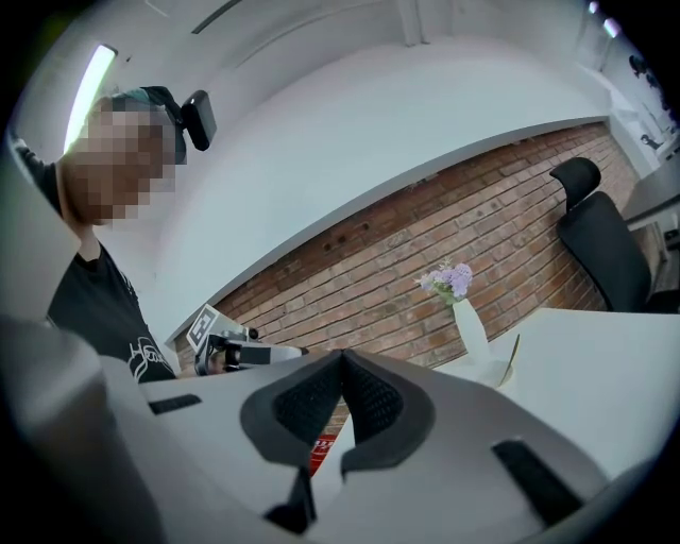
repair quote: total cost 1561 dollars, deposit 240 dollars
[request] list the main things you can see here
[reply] person, brick wall, flowers in a vase, white table, black chair, gripper
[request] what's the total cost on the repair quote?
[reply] the total cost is 1561 dollars.
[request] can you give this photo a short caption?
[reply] gripper's view of a bright office
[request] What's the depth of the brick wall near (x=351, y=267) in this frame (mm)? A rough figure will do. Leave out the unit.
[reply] 682
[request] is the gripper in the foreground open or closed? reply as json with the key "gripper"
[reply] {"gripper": "closed"}
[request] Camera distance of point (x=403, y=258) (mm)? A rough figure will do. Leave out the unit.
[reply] 609
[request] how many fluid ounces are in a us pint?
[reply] there are 16 us fluid ounces in a us pint.
